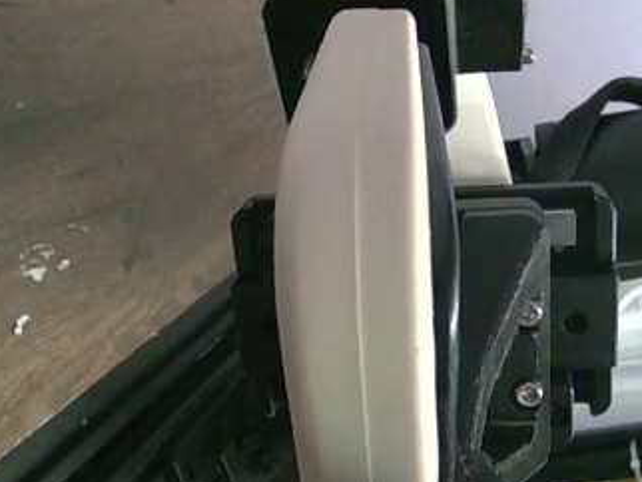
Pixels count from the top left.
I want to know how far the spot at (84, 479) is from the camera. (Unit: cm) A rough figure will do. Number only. 39
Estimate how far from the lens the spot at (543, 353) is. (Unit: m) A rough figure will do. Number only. 0.19
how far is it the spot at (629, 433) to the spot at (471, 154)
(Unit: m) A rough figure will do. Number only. 0.65
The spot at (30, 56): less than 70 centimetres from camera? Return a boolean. True
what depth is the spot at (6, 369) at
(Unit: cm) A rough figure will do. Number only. 36
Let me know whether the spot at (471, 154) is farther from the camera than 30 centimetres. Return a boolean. False
